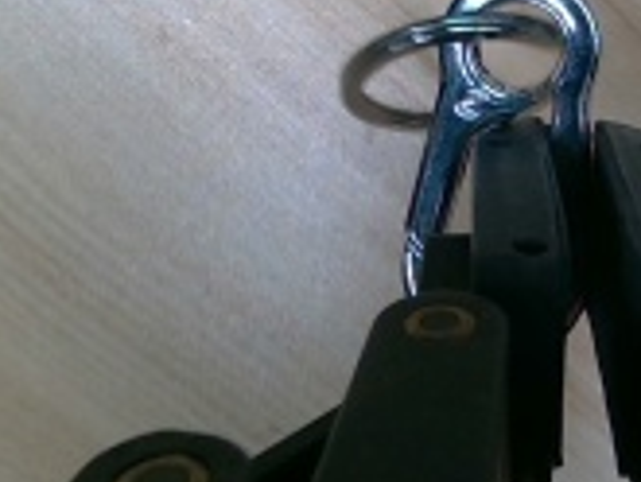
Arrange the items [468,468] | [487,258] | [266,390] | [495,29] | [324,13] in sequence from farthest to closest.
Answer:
[266,390]
[324,13]
[495,29]
[487,258]
[468,468]

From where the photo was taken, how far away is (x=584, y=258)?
0.332ft

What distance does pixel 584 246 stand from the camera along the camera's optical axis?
101 mm

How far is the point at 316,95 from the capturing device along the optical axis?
5.22 inches

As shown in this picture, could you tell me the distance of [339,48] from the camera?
5.10 inches

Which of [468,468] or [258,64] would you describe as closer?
[468,468]

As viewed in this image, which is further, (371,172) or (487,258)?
(371,172)

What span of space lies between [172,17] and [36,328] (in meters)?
0.058

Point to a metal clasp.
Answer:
[503, 114]

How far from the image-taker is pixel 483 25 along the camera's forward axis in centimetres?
10.9

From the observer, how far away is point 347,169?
13.6cm

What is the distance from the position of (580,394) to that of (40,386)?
9.1 centimetres

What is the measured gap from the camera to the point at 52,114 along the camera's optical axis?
142 mm

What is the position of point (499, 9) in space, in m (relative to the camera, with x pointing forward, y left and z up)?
(0.111, -0.024, 0.032)

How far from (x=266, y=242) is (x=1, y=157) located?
0.043 meters

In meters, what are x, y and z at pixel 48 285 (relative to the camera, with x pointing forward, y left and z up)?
(0.151, 0.043, -0.007)

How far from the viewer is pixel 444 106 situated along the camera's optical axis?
0.371 feet

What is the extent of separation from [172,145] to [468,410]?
0.291ft
